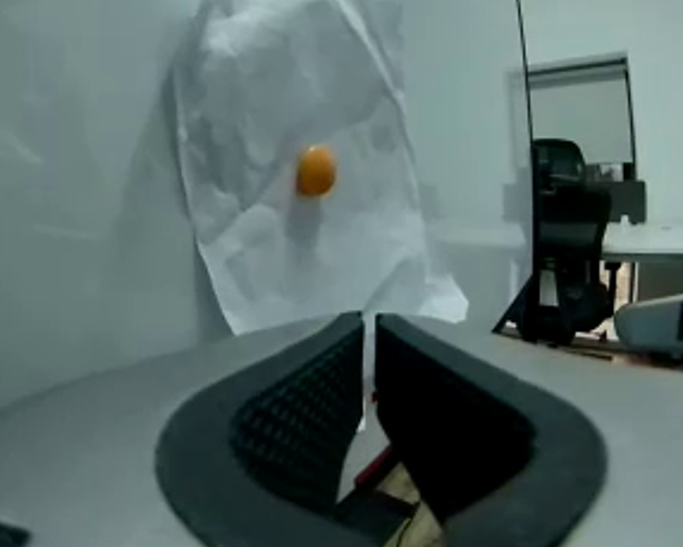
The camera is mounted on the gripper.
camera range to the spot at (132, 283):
14.4cm
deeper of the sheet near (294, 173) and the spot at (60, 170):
the sheet near (294, 173)
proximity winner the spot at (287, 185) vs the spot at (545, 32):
the spot at (287, 185)
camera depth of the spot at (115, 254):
13.6cm
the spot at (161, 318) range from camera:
15.7cm
